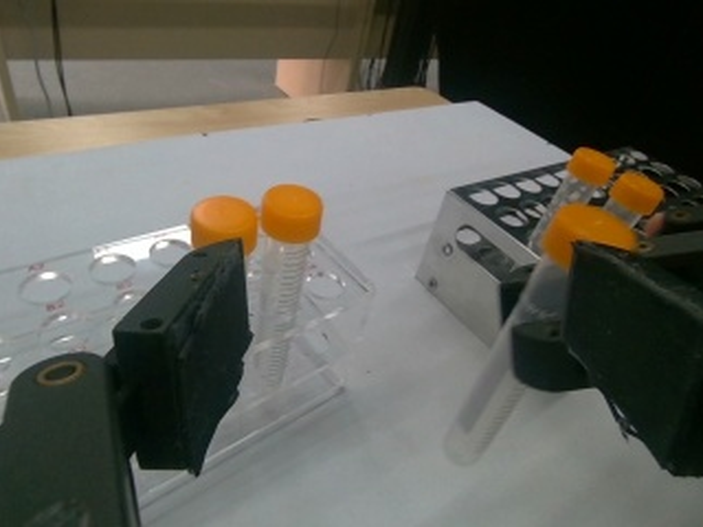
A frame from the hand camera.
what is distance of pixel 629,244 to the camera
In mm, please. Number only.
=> 124
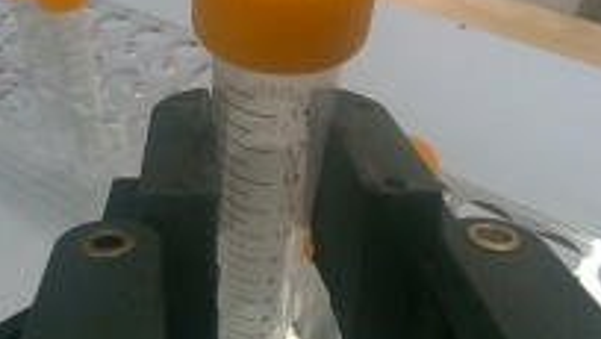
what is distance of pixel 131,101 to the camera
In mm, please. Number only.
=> 278
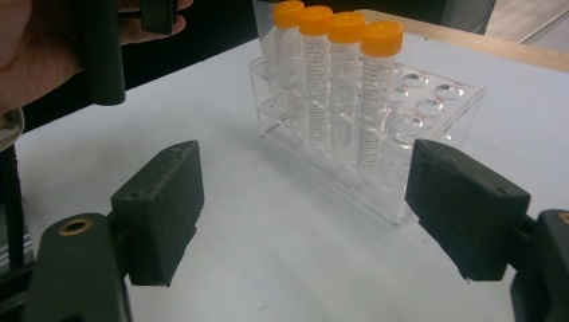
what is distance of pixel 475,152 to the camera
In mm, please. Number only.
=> 245
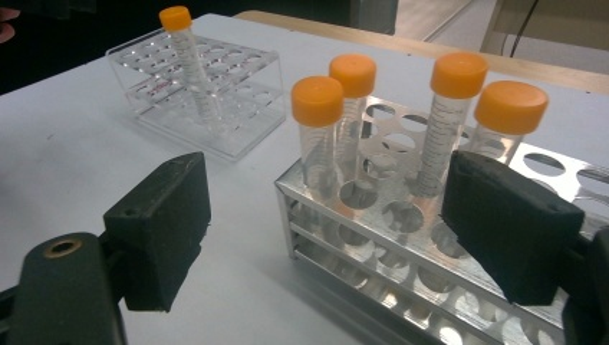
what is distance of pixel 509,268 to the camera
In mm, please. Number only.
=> 74
